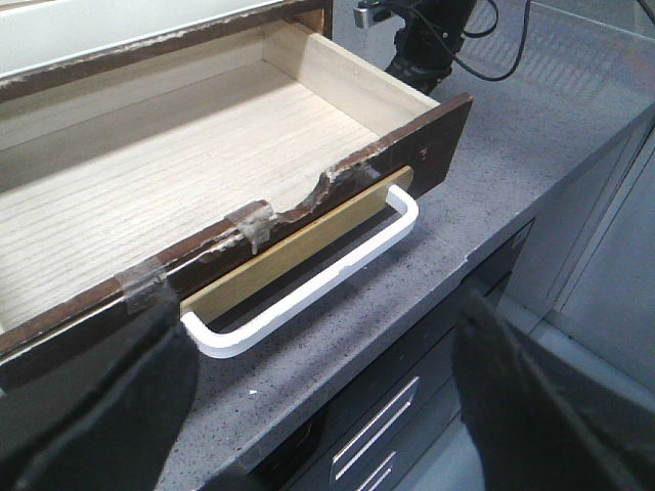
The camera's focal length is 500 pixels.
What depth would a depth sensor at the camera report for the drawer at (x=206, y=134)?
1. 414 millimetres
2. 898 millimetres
1. 414 millimetres

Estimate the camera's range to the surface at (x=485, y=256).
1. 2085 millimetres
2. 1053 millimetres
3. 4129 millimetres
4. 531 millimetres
4. 531 millimetres

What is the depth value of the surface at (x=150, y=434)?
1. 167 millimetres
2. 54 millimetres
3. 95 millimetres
3. 95 millimetres

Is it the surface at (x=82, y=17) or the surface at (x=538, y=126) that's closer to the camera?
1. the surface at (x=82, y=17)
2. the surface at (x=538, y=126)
1. the surface at (x=82, y=17)

